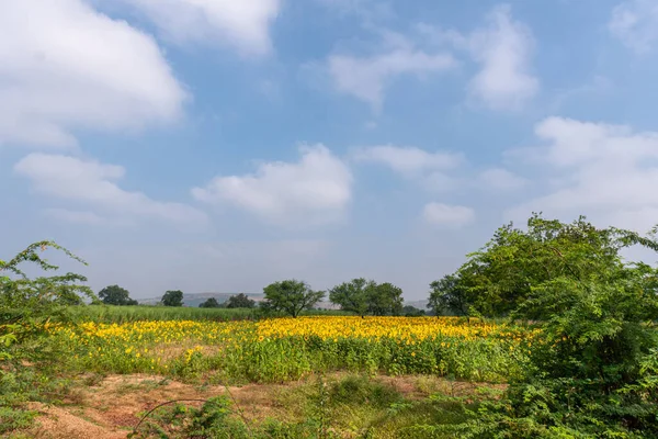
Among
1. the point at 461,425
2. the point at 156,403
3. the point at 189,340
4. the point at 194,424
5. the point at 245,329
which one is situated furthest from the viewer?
the point at 245,329

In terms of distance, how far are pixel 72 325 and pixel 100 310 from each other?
2.46m

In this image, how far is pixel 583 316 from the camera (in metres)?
3.82

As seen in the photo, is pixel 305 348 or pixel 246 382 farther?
pixel 305 348

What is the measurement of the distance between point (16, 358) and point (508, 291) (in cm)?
672

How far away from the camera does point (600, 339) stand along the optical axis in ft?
12.2

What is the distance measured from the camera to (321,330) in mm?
13867

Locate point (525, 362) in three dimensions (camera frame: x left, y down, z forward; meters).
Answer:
(-2.50, 1.82, 4.70)

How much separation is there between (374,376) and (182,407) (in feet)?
19.4

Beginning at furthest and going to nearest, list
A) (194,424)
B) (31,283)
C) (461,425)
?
(31,283) → (194,424) → (461,425)

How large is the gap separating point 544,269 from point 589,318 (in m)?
1.22

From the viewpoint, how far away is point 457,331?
13461mm

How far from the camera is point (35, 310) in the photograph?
5.55 m

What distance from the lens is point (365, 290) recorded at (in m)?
37.9

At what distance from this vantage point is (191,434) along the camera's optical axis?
462cm

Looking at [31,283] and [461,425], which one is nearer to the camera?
[461,425]

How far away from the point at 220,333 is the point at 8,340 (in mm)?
11962

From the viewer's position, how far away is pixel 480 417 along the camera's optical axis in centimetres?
419

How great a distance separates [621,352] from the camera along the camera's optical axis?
389 centimetres

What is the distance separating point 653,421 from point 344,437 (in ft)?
11.6

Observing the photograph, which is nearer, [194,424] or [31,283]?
[194,424]

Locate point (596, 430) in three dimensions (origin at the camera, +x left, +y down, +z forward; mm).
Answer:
(-2506, 1981, 3479)

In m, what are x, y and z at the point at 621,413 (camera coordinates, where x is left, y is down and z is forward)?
(-2.71, 1.80, 3.44)
